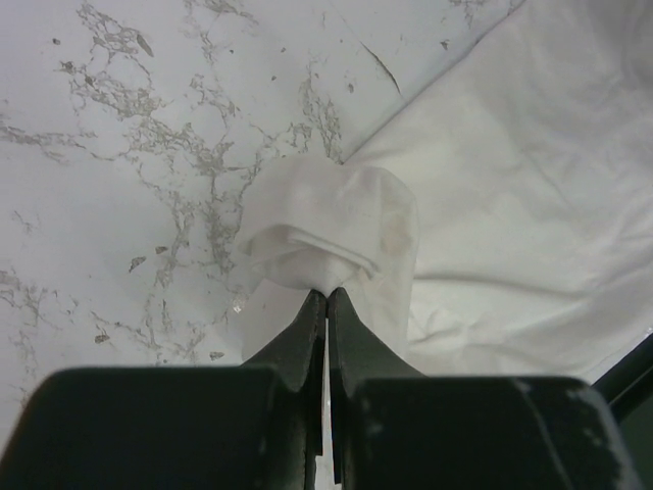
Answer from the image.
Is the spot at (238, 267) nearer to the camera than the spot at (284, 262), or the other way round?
The nearer one is the spot at (284, 262).
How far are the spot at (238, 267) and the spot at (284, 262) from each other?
They're about 0.138 m apart.
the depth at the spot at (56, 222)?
That's 0.291 m.
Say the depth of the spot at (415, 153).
Depth: 0.314 m.
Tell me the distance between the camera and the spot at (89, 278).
0.294 m from the camera.
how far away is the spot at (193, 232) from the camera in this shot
0.301 m from the camera.
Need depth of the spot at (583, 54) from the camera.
I'd say 0.326 m.
